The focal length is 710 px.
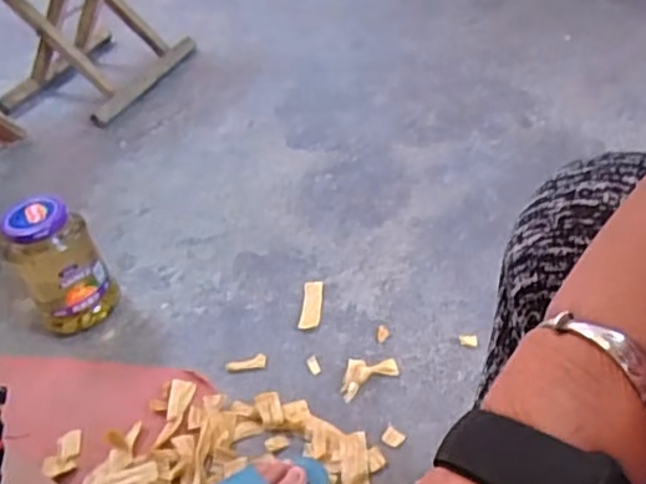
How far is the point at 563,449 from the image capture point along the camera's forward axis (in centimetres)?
21.6

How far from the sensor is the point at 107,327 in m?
1.008

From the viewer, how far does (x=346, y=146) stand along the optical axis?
48.10 inches

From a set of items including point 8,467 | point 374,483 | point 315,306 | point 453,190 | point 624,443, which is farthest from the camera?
point 453,190

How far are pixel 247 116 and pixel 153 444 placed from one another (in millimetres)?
673

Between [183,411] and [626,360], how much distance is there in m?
0.707

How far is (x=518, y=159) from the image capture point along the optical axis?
1136mm

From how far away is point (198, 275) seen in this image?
1.050m

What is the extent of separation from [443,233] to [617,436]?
0.802 metres

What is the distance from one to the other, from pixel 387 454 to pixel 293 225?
0.413 meters

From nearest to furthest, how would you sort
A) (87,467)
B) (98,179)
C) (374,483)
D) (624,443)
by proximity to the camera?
(624,443), (374,483), (87,467), (98,179)

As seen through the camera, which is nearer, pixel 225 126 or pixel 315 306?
pixel 315 306

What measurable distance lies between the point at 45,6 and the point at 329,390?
2.951ft

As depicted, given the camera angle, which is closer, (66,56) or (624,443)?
(624,443)

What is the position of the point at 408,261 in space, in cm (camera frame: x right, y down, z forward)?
(12.1, 2.7, 98.5)

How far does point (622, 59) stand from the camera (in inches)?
54.06

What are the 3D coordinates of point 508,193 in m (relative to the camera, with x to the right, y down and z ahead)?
(0.288, -0.075, 1.073)

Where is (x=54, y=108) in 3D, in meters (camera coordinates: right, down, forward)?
(-0.515, -0.265, 1.480)

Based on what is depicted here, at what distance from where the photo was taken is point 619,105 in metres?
1.217

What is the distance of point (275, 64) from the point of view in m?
1.440

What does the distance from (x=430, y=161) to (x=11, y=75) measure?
3.237 feet

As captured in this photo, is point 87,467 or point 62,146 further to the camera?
point 62,146

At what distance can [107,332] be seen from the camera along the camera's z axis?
0.998 m
